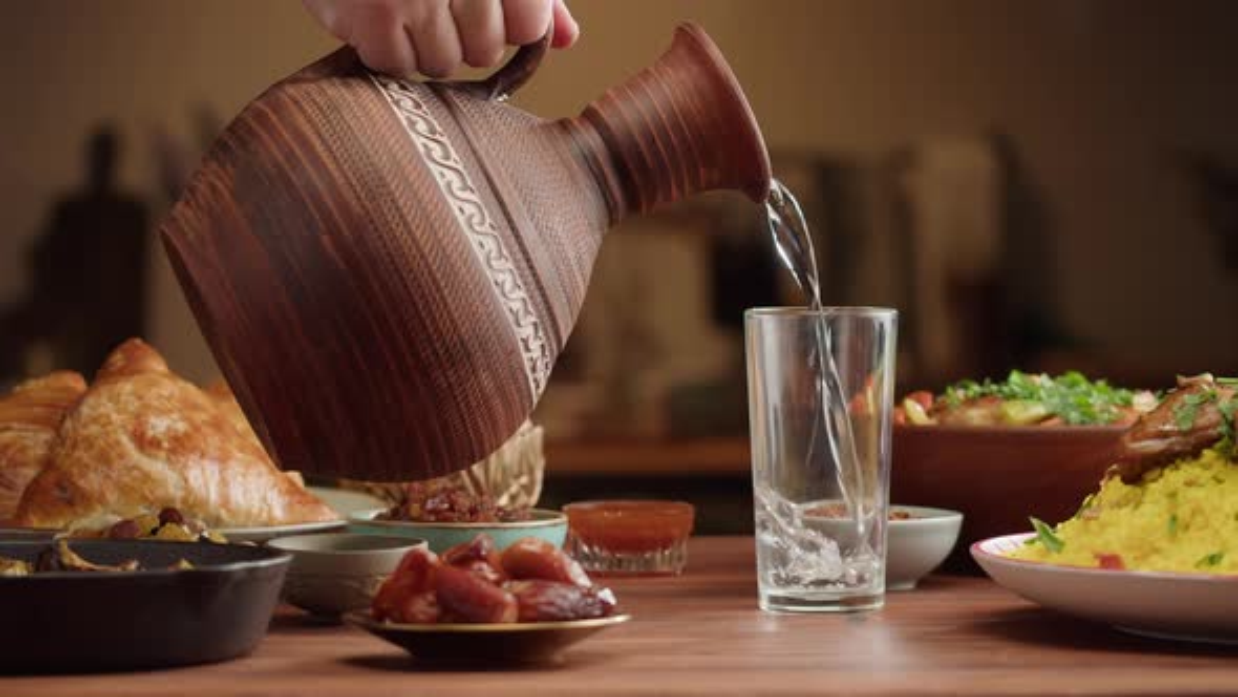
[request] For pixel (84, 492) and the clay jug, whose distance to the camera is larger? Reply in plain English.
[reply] Farther: pixel (84, 492)
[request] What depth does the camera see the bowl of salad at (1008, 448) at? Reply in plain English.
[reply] Roughly 158 cm from the viewpoint.
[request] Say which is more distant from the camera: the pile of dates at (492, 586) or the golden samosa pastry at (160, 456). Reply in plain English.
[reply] The golden samosa pastry lies farther out.
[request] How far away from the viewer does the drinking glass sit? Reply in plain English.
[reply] Roughly 141 cm from the viewpoint.
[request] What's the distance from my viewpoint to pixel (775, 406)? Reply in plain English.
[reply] Roughly 142 cm from the viewpoint.
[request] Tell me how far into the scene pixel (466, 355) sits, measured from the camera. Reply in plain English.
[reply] Its depth is about 126 cm.
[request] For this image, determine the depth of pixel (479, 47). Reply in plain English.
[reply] 131 cm from the camera.
